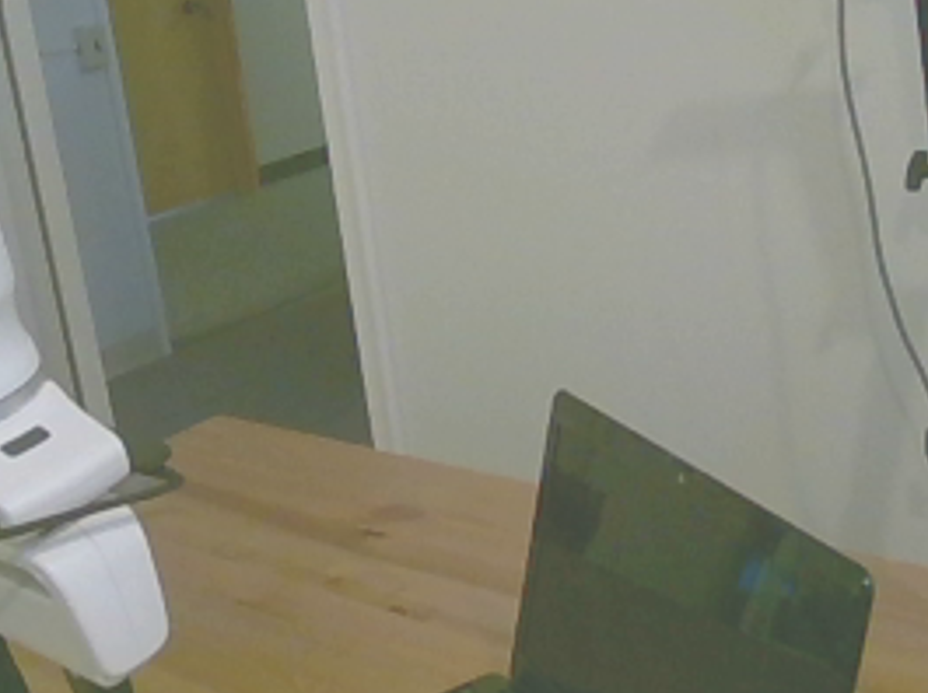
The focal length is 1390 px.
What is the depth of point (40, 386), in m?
0.630
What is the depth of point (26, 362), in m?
0.622
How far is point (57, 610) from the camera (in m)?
0.606
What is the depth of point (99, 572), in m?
0.591
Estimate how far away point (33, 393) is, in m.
0.623
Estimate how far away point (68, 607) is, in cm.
58.7
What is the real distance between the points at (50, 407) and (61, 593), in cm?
8.6
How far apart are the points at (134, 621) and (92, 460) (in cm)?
7.3
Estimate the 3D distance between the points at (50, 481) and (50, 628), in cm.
7.9
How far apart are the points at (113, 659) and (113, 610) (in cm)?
2.1
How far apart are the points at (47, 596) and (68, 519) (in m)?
0.040
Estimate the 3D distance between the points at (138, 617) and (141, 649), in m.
0.015
